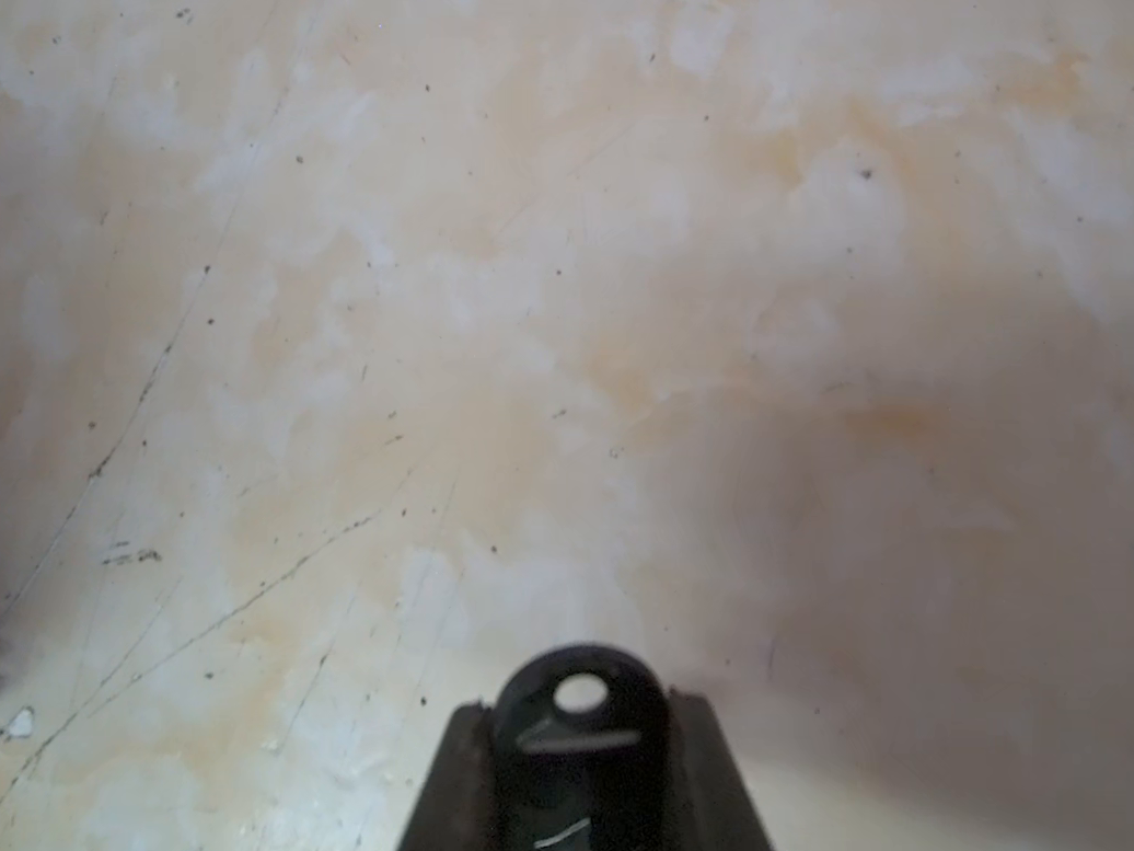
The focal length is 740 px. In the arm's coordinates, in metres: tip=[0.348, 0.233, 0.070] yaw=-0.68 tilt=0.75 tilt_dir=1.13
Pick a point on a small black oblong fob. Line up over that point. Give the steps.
Small black oblong fob: at (578, 823)
Going straight down, the gripper lands at: (569, 764)
Offset right in the picture ≈ 0.003 m
Offset up in the picture ≈ -0.002 m
Picture right, in the arm's axes = (cos(yaw), sin(yaw)) = (cos(-0.68), sin(-0.68)) = (0.778, -0.629)
Picture up, in the arm's axes = (-sin(yaw), cos(yaw)) = (0.629, 0.778)
Move = offset right × picture right + offset up × picture up = 0.003 × (0.778, -0.629) + (-0.002) × (0.629, 0.778) = (0.001, -0.003) m
New position = tip + move = (0.348, 0.233) + (0.001, -0.003) = (0.349, 0.230) m
Distance to move = √(0.001² + (-0.003)²) = 0.003 m
Lined up already (within 0.02 m)? 0.003 < 0.02, so yes
